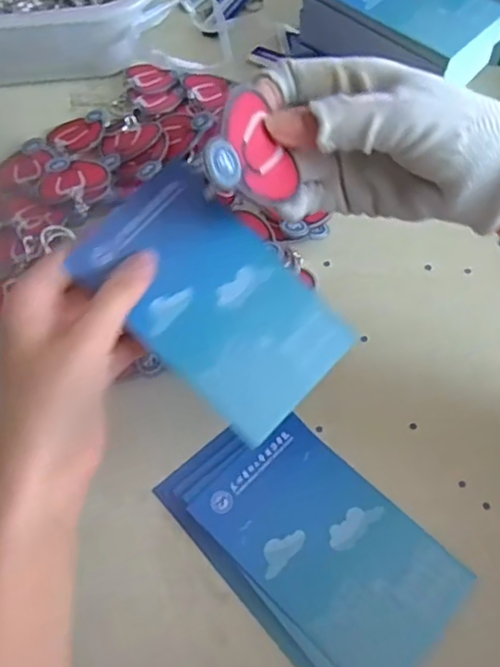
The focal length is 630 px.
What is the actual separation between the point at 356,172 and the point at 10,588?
0.773 feet

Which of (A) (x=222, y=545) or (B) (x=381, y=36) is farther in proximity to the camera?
(B) (x=381, y=36)

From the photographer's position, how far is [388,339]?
400mm

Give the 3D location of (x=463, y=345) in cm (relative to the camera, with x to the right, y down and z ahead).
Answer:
(13.4, 0.8, 39.3)

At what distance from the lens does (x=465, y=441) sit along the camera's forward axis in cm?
36.1

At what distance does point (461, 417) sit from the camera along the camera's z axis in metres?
0.368

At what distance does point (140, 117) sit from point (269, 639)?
1.272 feet

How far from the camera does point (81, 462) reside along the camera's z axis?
27.2cm

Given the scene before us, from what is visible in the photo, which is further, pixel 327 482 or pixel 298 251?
pixel 298 251

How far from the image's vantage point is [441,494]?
0.345 metres

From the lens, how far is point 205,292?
12.59 inches

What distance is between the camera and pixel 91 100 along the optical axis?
0.536 m

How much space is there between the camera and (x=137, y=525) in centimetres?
34.4

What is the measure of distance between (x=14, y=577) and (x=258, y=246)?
0.187 metres

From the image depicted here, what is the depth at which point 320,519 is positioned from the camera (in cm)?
33.8

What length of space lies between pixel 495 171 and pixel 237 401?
165 mm

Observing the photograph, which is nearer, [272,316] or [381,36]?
[272,316]

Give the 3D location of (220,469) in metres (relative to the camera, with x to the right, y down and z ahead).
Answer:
(-0.017, 0.076, 0.355)

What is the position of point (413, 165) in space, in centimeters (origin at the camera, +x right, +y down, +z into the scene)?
(7.4, -7.6, 28.0)

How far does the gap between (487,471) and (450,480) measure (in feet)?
0.072

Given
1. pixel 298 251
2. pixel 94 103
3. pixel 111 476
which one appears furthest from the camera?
pixel 94 103

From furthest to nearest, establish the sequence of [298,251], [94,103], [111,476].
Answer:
[94,103] → [298,251] → [111,476]

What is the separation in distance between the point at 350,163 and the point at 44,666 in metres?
0.256
